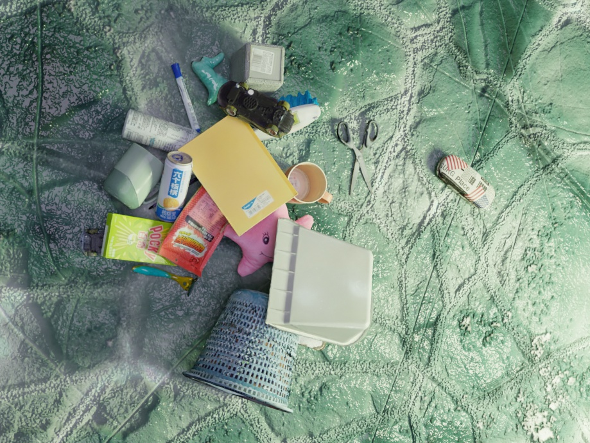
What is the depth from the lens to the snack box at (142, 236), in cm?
114.8
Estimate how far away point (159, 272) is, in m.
1.17
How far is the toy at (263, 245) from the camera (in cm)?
121.6
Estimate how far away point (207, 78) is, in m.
1.19
